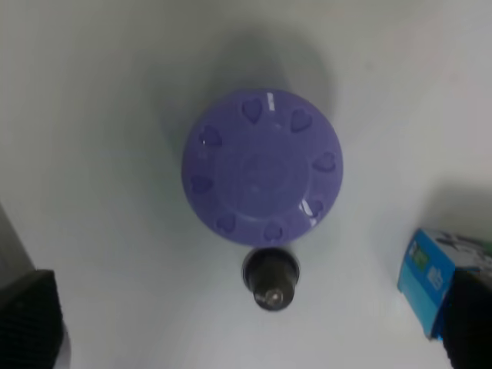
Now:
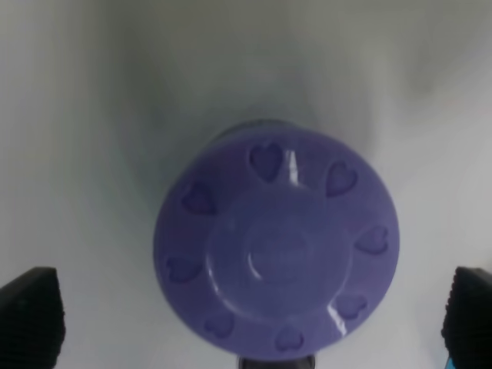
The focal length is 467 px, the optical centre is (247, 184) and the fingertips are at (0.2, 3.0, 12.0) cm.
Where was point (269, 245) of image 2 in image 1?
[255, 165]
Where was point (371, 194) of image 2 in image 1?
[321, 131]
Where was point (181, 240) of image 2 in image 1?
[199, 164]
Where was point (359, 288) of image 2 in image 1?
[317, 195]
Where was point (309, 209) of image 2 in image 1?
[280, 141]
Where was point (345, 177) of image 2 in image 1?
[303, 119]
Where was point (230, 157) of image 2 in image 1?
[229, 108]
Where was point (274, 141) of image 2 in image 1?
[257, 97]
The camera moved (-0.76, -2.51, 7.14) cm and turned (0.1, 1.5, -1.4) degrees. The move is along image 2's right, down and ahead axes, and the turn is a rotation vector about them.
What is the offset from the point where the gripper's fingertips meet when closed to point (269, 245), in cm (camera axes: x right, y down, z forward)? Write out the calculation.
Match in image 1: (255, 165)
Lens distortion: small
Corrected for the turn = (255, 165) rotated by (-0.1, -1.5, 1.4) degrees = (243, 166)
Disparity in y = 166 − 245 = -79 px
Pixels from centre = 166 − 184 = -18 px
Depth = (focal length × move down − pixels from centre × move ahead) / disparity = (467 × (-2.51) − (-18) × 7.14) / (-79) = (-1172.17 − (-128.52)) / (-79) = -1043.65 / (-79) = 13.2 cm
Right of the camera = (x − centre x) × depth / focal length = (269 − 247) × 13.2 / 467 = 0.6 cm
Down from the camera = (y − centre y) × depth / focal length = (245 − 184) × 13.2 / 467 = 1.7 cm
Offset = (right, down, depth) − fingertips = (0.6, 1.7, 13.2) − (0.2, 3.0, 12.0) = (0.4, -1.3, 1.2) cm
Between the fingers? no
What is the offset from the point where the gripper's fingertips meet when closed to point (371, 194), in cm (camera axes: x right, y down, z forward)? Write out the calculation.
Match in image 1: (321, 131)
Lens distortion: small
Corrected for the turn = (321, 131) rotated by (-0.1, -1.5, 1.4) degrees = (310, 134)
Disparity in x = 310 − 371 = -61 px
Pixels from centre = 310 − 247 = 63 px
Depth = (focal length × move right − pixels from centre × move ahead) / disparity = (467 × (-0.76) − 63 × 7.14) / (-61) = (-354.92 − 449.82) / (-61) = -804.74 / (-61) = 13.2 cm
Right of the camera = (x − centre x) × depth / focal length = (371 − 247) × 13.2 / 467 = 3.5 cm
Down from the camera = (y − centre y) × depth / focal length = (194 − 184) × 13.2 / 467 = 0.3 cm
Offset = (right, down, depth) − fingertips = (3.5, 0.3, 13.2) − (0.2, 3.0, 12.0) = (3.3, -2.7, 1.2) cm
Between the fingers? no
